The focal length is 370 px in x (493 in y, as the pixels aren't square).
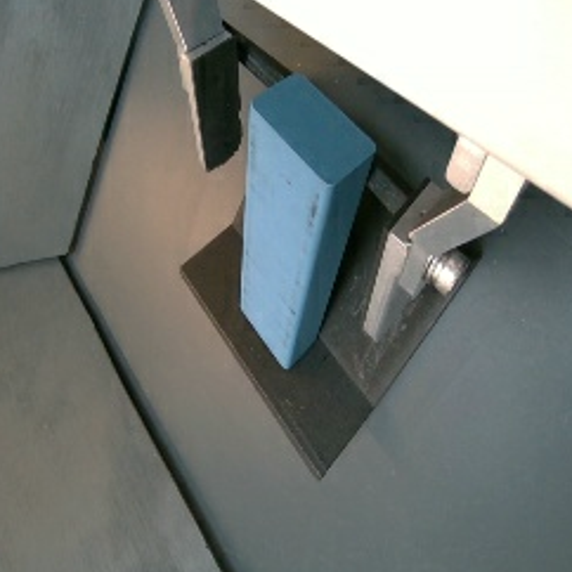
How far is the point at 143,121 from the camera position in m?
0.282

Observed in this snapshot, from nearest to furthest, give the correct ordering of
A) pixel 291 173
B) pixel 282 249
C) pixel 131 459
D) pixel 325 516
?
pixel 291 173
pixel 282 249
pixel 325 516
pixel 131 459

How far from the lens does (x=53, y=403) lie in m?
0.293

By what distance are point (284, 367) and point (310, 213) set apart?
0.283 ft

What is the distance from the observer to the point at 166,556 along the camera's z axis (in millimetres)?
255

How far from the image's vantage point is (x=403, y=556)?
0.197 m

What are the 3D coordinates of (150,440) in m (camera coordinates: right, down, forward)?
(-0.107, 0.091, 0.284)

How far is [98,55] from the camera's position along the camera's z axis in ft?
0.912

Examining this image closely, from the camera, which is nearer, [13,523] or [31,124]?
[13,523]

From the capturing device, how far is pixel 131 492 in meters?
0.270

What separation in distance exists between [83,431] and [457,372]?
27.2cm

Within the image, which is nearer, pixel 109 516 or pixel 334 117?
pixel 334 117

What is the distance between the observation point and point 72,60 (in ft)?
0.909

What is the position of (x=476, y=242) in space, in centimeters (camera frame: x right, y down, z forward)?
(8.7, -1.5, 17.2)

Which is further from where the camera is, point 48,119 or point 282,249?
point 48,119

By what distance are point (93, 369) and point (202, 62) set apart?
0.796 ft

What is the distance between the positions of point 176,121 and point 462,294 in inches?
8.13

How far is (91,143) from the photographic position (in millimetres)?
302

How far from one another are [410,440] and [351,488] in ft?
0.138

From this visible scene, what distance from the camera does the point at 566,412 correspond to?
0.158 metres

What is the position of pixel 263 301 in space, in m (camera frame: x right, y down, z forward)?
(-0.011, 0.006, 0.182)

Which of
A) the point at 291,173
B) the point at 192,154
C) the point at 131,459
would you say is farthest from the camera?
the point at 131,459

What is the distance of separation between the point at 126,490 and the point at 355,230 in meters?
0.222
